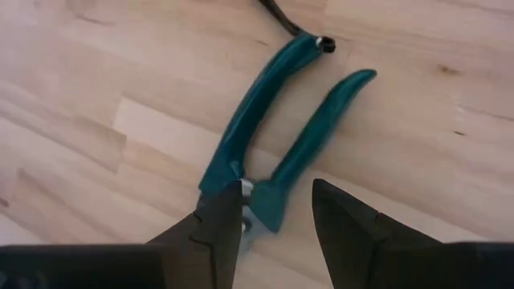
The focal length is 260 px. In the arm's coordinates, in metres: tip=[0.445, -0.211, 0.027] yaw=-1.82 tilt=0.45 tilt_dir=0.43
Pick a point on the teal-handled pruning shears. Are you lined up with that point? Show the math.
Teal-handled pruning shears: pixel (310, 142)
Where the gripper would land: (288, 182)
Offset right in the picture ≈ 0.012 m
Offset up in the picture ≈ 0.019 m
Picture right, in the arm's axes = (cos(yaw), sin(yaw)) = (cos(-1.82), sin(-1.82)) = (-0.247, -0.969)
Picture up, in the arm's axes = (-sin(yaw), cos(yaw)) = (0.969, -0.247)
Move = offset right × picture right + offset up × picture up = 0.012 × (-0.247, -0.969) + 0.019 × (0.969, -0.247) = (0.015, -0.016) m
Goal = tip + move = (0.445, -0.211) + (0.015, -0.016) = (0.460, -0.227) m
Length of the move = √(0.015² + (-0.016)²) = 0.022 m
Lined up (within 0.02 m)? 0.022 ≥ 0.02, so no
